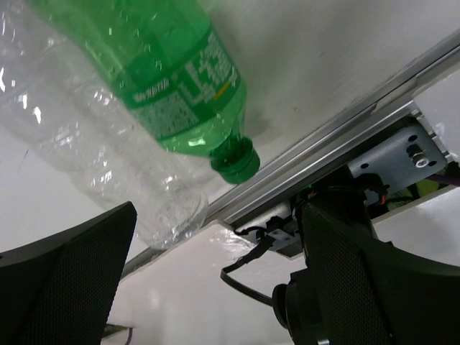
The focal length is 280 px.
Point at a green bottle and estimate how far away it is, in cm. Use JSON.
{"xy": [157, 52], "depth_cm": 11.7}
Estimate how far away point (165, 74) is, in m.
0.120
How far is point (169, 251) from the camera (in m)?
0.346
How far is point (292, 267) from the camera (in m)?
0.384
